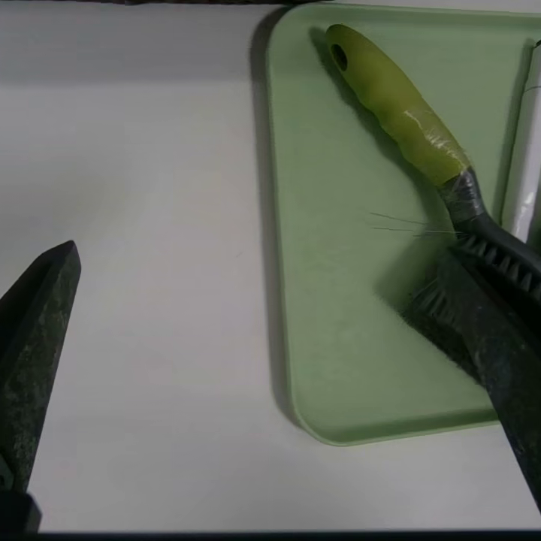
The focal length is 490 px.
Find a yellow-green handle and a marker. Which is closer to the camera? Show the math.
Yellow-green handle: pixel (382, 87), depth ≈ 28.4 cm
Marker: pixel (539, 85), depth ≈ 31.7 cm
Depths: 28.4 < 31.7
Closer to the camera: yellow-green handle
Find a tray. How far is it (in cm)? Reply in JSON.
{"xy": [376, 385], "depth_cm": 30.6}
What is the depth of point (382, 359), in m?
0.31
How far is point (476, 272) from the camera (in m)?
0.11
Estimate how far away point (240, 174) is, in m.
0.29
